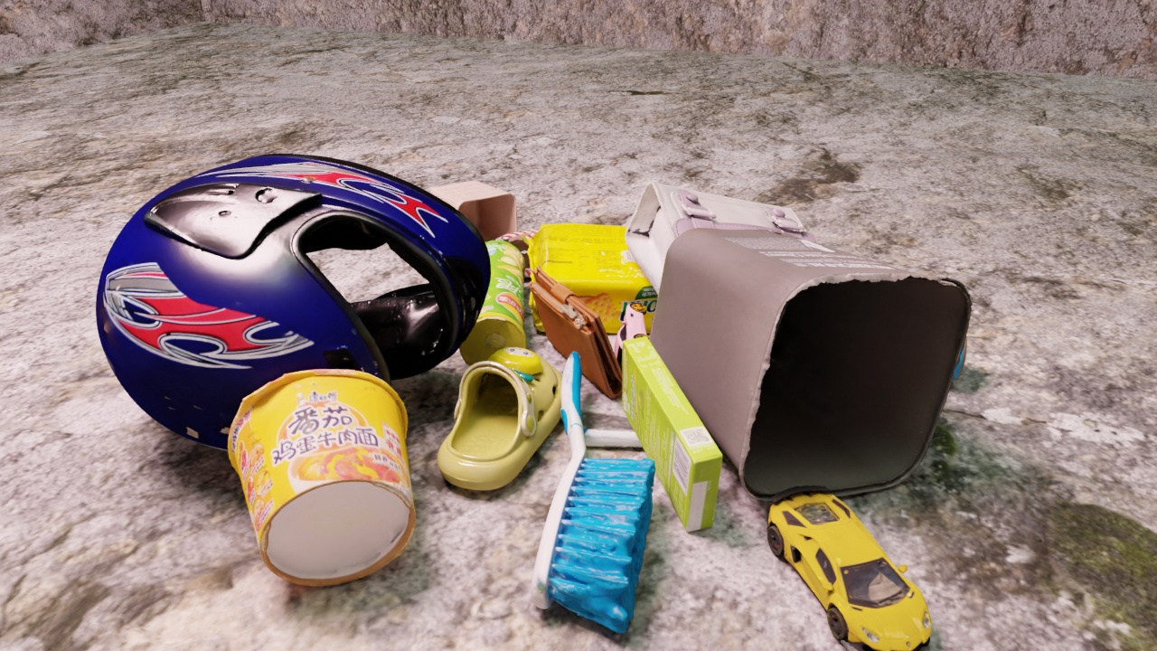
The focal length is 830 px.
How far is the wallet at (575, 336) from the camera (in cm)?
86.0
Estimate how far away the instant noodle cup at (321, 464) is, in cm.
62.2
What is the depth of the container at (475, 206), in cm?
116.9
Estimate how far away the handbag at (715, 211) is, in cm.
92.4
